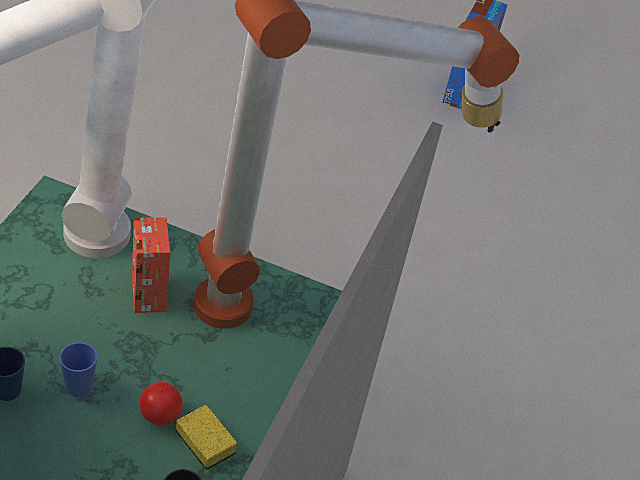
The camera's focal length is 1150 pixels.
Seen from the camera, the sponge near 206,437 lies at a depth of 209 cm.
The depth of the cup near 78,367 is 217 cm.
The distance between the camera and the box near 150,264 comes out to 222 cm.
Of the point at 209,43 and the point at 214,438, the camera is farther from the point at 209,43.
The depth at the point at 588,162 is 384 cm.
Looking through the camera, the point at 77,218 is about 234 cm away.
